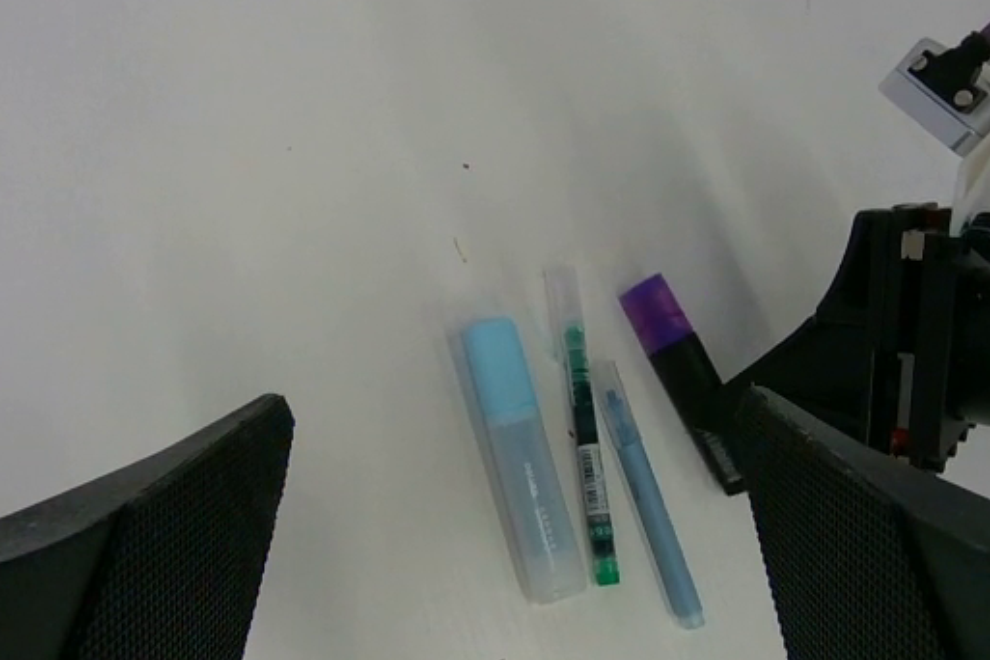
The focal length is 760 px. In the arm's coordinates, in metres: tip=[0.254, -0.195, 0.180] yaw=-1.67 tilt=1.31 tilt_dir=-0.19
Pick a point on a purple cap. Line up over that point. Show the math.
Purple cap: at (651, 305)
Going straight down, the gripper lands at: (380, 528)
Gap right in the image ≈ 0.118 m
Gap up in the image ≈ 0.104 m
Image right, in the arm's axes = (cos(yaw), sin(yaw)) = (cos(-1.67), sin(-1.67)) = (-0.099, -0.995)
Image up, in the arm's axes = (-sin(yaw), cos(yaw)) = (0.995, -0.099)
Move = gap right · image right + gap up · image up = 0.118 · (-0.099, -0.995) + 0.104 · (0.995, -0.099) = (0.092, -0.128) m
New position = tip + move = (0.254, -0.195) + (0.092, -0.128) = (0.346, -0.323) m
Length of the move = √(0.092² + (-0.128)²) = 0.158 m
Already lined up (within 0.02 m)? 0.158 ≥ 0.02, so no
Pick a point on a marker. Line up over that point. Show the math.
Marker: at (659, 531)
Going straight down, the gripper lands at: (380, 528)
Gap right in the image ≈ 0.119 m
Gap up in the image ≈ 0.002 m
Image right, in the arm's axes = (cos(yaw), sin(yaw)) = (cos(-1.67), sin(-1.67)) = (-0.099, -0.995)
Image up, in the arm's axes = (-sin(yaw), cos(yaw)) = (0.995, -0.099)
Move = gap right · image right + gap up · image up = 0.119 · (-0.099, -0.995) + 0.002 · (0.995, -0.099) = (-0.010, -0.119) m
New position = tip + move = (0.254, -0.195) + (-0.010, -0.119) = (0.244, -0.314) m
Length of the move = √((-0.010)² + (-0.119)²) = 0.119 m
Already lined up (within 0.02 m)? 0.119 ≥ 0.02, so no
